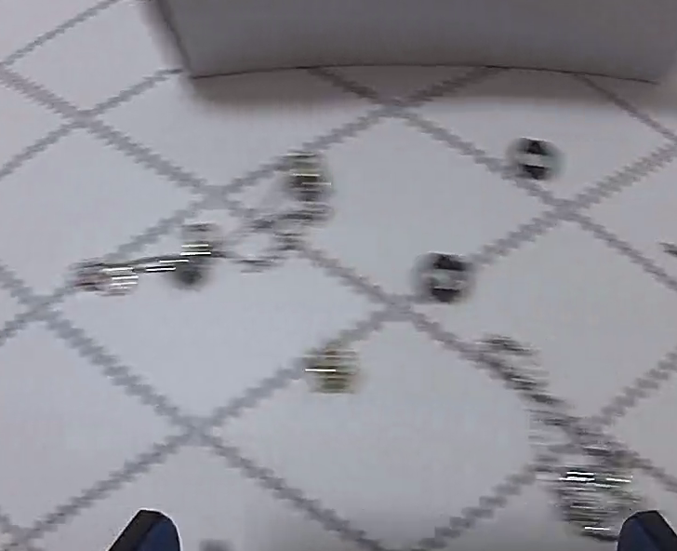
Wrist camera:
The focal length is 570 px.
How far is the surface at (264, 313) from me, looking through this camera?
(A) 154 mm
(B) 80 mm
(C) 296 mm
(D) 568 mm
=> (A) 154 mm
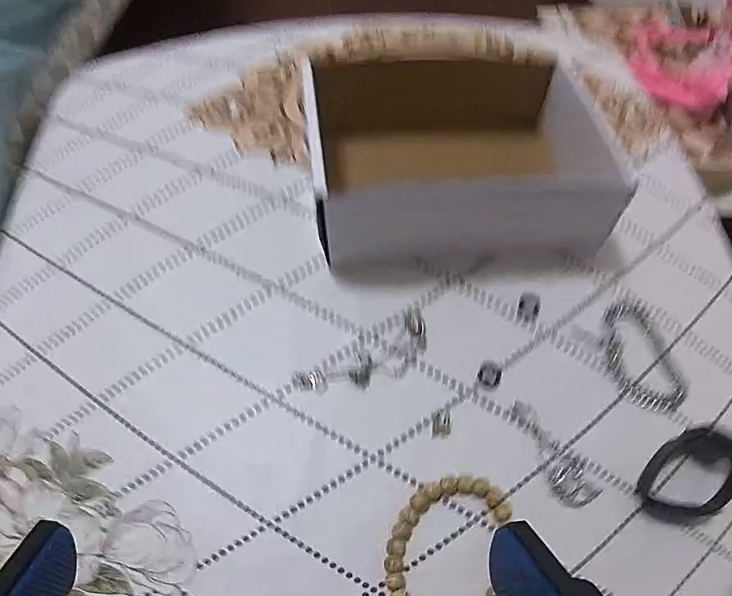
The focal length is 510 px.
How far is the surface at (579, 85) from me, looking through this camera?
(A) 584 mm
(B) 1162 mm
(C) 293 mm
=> (C) 293 mm
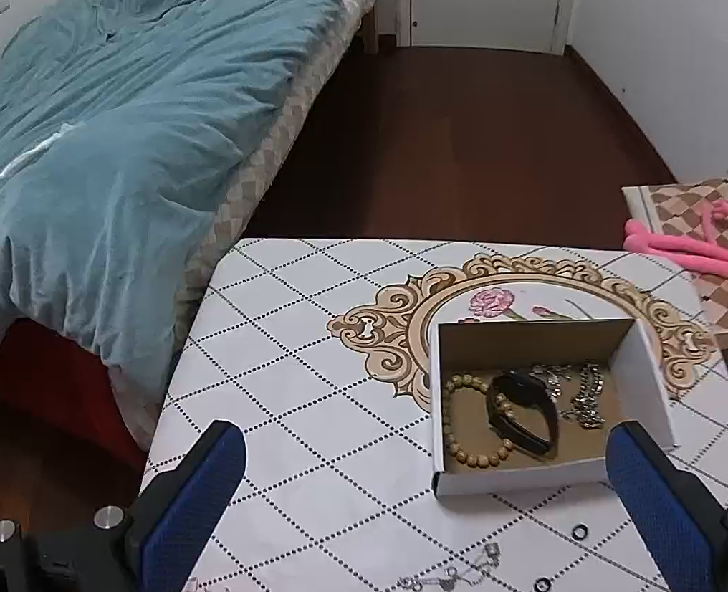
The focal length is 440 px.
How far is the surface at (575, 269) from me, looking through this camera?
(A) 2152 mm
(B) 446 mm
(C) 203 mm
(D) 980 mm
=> (B) 446 mm
